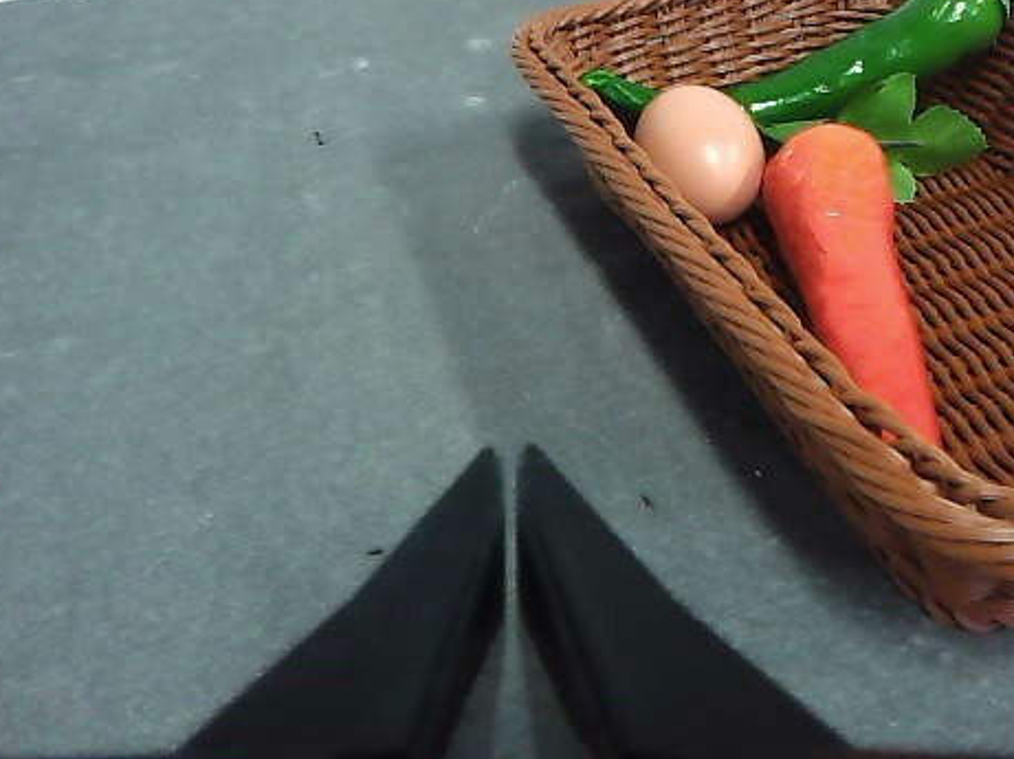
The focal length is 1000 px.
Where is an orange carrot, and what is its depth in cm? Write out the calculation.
Position in the image: (830, 201)
Edges: (803, 298), (902, 279)
Size in pixels = sqrt((902 - 803)^2 + (298 - 279)^2) = 101 px
Real size: about 2.8 cm
Depth = focal length * real size / size in pixels = 1000 * 2.8 / 101 = 27.7 cm
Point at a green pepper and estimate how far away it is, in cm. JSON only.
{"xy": [946, 23], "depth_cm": 38.5}
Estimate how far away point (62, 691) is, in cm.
24.4
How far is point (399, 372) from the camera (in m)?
0.332
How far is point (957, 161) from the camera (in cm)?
37.3
